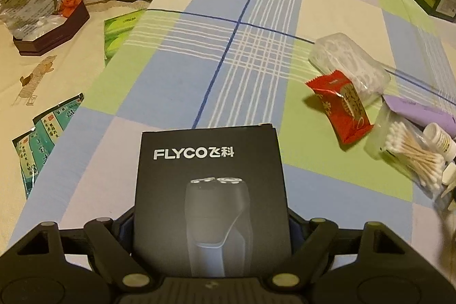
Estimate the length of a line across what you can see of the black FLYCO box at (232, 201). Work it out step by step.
Physical size: about 7.3 cm
Opposite edges: (135, 208), (286, 198)
Apparent size = sqrt((286 - 135)^2 + (208 - 198)^2) = 151 px
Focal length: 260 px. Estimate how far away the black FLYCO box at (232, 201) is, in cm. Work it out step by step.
Distance = focal length * physical size / apparent size = 260 * 7.3 / 151 = 12.6 cm
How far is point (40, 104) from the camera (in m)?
0.573
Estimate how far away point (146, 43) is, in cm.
27.2
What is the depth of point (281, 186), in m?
0.121
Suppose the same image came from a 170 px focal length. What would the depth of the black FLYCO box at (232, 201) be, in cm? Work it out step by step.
Distance = focal length * physical size / apparent size = 170 * 7.3 / 151 = 8.2 cm
